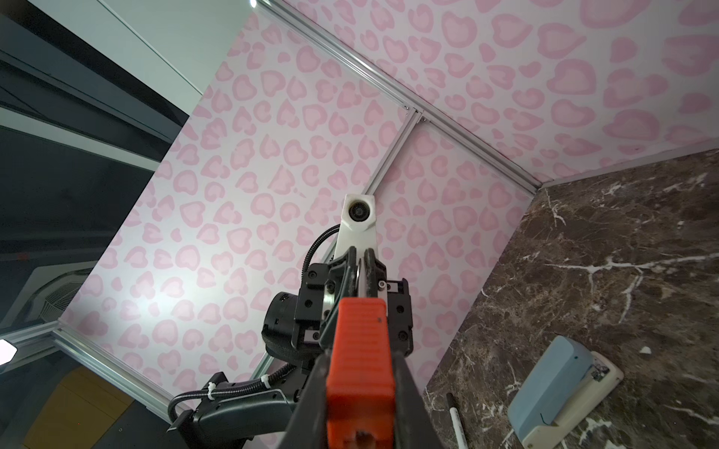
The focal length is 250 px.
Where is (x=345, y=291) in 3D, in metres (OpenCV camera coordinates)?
(-0.008, 0.040, 0.163)

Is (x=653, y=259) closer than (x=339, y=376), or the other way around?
(x=339, y=376)

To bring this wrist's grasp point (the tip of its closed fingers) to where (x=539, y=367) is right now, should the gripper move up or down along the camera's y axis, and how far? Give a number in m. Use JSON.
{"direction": "down", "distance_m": 0.131}

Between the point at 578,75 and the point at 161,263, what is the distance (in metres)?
1.033

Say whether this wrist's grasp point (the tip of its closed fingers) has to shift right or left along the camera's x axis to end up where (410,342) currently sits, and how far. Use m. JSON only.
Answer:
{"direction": "right", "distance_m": 0.044}

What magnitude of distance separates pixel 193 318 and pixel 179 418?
0.432 m

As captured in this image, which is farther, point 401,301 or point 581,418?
point 581,418

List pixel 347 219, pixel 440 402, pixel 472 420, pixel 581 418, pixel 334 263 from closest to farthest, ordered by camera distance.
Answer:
1. pixel 334 263
2. pixel 347 219
3. pixel 581 418
4. pixel 472 420
5. pixel 440 402

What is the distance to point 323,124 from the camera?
2.435 feet

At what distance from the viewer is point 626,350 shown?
1.048 ft

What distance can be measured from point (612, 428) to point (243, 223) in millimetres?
799

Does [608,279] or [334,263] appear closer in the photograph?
[334,263]

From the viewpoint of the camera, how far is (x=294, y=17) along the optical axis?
2.342 feet

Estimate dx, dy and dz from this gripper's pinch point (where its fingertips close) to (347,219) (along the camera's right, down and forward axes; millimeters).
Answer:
(-9, -56, 168)

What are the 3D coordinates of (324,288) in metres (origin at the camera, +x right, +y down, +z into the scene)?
(-0.029, 0.052, 0.224)

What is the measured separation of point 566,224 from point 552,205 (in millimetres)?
83

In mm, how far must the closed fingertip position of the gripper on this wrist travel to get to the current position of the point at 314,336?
134

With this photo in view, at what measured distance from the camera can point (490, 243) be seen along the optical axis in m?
0.745

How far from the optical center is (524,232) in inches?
25.05

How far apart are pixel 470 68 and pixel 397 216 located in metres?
0.377

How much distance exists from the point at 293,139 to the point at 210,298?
1.605 ft

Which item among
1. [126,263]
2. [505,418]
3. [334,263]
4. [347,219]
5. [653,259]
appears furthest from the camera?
[126,263]

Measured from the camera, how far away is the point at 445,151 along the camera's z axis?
74.8cm

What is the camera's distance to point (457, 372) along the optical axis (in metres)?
0.578

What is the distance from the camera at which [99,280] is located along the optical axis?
27.81 inches

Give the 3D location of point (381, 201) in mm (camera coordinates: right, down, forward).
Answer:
(69, -65, 744)

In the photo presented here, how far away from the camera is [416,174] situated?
747 millimetres
